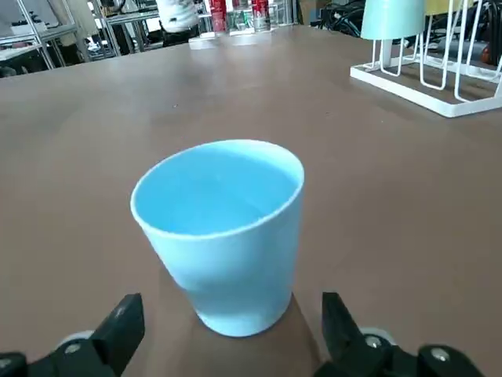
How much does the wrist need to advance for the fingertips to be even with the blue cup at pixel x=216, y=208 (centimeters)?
2.6
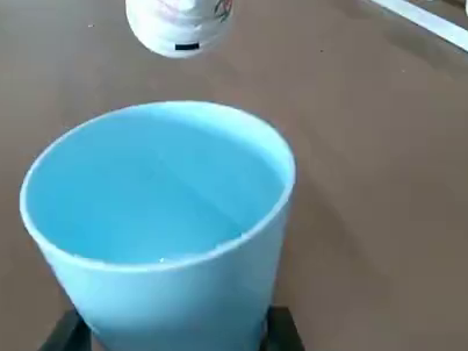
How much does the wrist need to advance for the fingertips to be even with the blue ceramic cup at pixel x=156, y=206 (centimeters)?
2.1
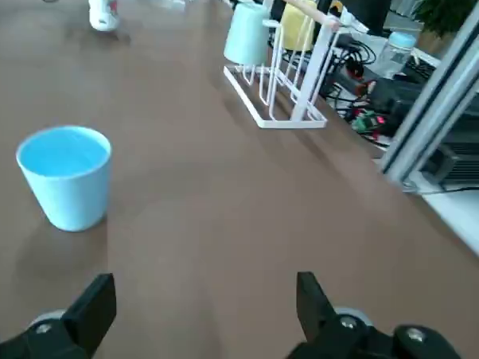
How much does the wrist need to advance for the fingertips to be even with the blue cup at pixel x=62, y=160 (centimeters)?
16.4
